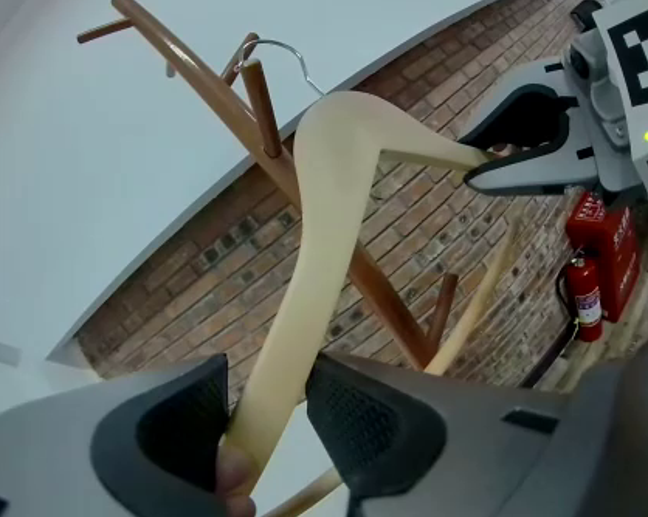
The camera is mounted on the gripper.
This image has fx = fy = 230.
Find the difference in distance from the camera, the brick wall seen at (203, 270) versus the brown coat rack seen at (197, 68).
42.8 centimeters

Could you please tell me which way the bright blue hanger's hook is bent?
The hanger is pale wood, not blue.

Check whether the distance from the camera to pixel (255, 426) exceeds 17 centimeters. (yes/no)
no

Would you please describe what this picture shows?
Two grippers hold a pale wooden hanger near a brown wooden coat rack, with a brick surface and red fire equipment in the background.

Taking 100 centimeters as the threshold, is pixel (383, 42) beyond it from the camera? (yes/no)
no

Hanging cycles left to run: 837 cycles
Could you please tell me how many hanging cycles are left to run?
837 cycles

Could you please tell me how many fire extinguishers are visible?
There is one fire extinguisher visible.

